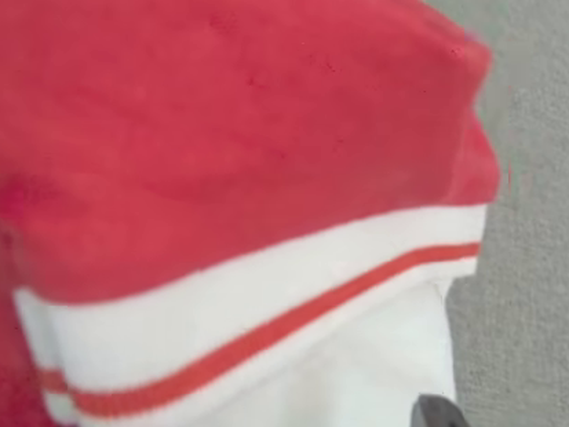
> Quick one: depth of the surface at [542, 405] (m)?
~0.193m
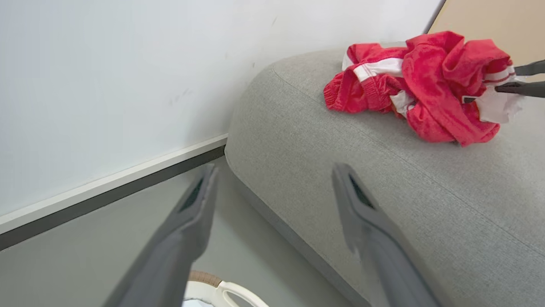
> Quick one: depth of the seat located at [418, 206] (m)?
~0.361m
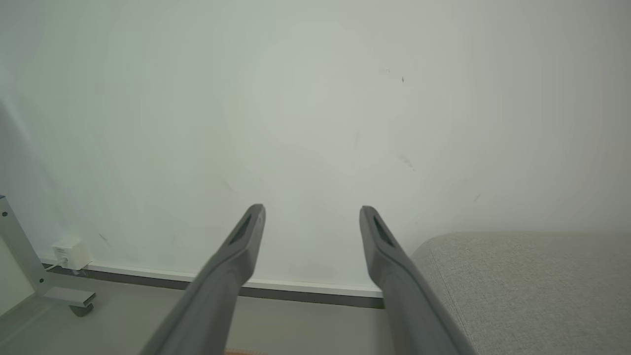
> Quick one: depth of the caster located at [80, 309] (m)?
~0.684m
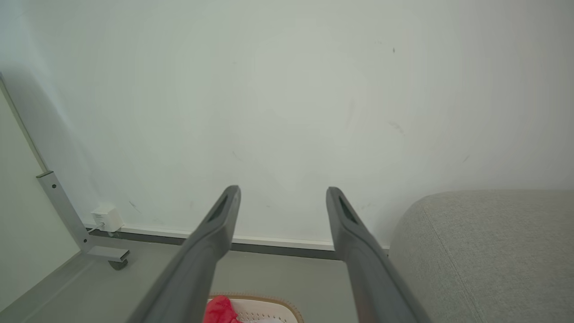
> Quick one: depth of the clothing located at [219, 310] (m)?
~0.468m
